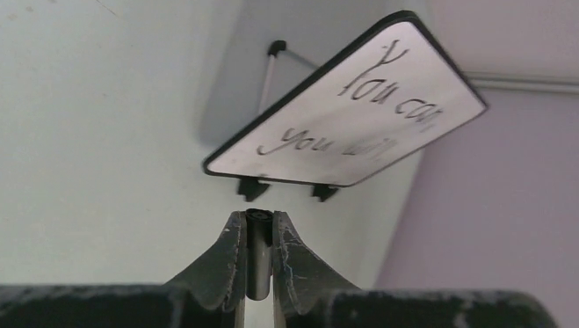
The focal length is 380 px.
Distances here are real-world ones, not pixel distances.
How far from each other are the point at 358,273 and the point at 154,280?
47.2 centimetres

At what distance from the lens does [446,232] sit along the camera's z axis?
80.8 centimetres

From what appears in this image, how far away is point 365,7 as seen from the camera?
0.537m

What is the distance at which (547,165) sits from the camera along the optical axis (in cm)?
76.4

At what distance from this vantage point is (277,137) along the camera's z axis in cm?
32.7

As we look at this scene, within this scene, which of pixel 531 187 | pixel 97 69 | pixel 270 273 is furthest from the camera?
pixel 531 187

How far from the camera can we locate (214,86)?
356 mm

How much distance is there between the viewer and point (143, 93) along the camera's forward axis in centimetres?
29.8

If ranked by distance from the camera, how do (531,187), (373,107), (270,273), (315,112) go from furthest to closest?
(531,187) → (373,107) → (315,112) → (270,273)

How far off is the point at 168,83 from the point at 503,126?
0.759 meters

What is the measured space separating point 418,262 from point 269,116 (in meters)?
0.645

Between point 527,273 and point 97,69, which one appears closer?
point 97,69

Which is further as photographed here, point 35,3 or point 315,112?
point 315,112

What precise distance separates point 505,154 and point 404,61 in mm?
638

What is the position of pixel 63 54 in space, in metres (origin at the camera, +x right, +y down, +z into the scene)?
(-0.152, -0.073, 0.246)

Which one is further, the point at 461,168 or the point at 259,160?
the point at 461,168

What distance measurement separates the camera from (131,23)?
0.279 meters

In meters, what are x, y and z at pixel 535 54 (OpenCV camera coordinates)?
(0.456, -0.202, 0.732)

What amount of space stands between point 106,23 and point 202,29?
0.088 m

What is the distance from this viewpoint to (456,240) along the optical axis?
794mm

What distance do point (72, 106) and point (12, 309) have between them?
264 millimetres

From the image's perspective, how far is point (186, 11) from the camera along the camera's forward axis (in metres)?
0.315

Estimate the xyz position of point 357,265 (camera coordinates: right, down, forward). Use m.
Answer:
(0.127, 0.191, 0.717)
